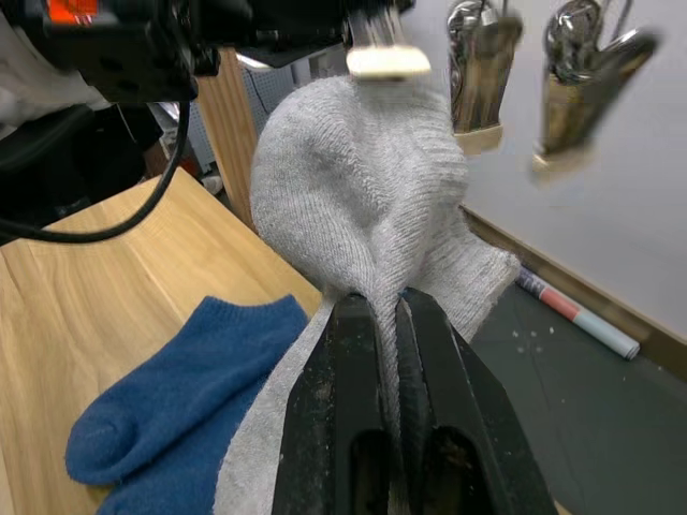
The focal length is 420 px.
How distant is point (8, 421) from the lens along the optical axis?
297mm

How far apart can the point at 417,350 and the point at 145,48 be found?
0.11m

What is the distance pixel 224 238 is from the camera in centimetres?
42.4

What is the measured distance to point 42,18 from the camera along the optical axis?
0.375 feet

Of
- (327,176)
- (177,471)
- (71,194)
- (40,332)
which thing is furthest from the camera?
(71,194)

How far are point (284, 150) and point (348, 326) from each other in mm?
49

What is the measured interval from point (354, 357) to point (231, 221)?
39.9cm

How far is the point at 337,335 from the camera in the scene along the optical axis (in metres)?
0.08

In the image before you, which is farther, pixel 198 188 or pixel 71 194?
pixel 71 194

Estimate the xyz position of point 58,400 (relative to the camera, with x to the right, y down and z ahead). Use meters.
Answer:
(-0.211, 0.107, 0.306)

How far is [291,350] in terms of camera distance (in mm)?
106

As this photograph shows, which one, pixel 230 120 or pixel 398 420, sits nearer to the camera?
pixel 398 420

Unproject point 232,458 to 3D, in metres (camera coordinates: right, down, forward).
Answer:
(-0.029, 0.052, 0.107)

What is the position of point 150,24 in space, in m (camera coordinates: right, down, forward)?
(-0.052, -0.062, 0.111)

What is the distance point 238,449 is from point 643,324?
1.19m

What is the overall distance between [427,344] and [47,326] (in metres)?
0.40

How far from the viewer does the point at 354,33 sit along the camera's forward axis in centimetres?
12.5

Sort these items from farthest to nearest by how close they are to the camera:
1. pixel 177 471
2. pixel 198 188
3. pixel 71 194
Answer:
pixel 71 194 → pixel 198 188 → pixel 177 471

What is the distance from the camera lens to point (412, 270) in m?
0.10

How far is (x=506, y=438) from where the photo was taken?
0.196 feet

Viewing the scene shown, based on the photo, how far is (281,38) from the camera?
0.462 feet

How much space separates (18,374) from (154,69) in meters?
0.32

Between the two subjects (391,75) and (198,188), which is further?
(198,188)
